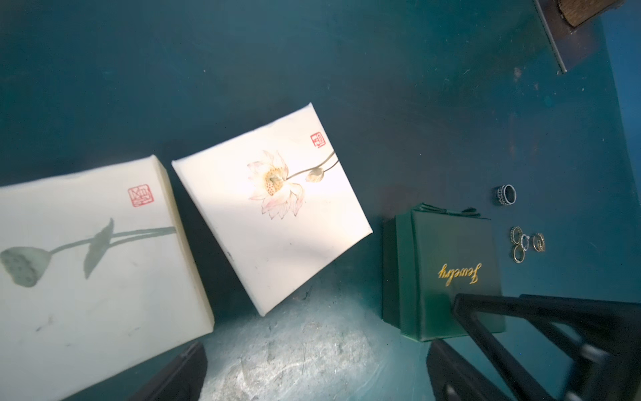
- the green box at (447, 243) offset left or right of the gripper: 9.7 centimeters to the right
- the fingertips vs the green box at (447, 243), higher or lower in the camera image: lower
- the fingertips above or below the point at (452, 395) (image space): above
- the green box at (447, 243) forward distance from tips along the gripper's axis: 7.6 centimeters
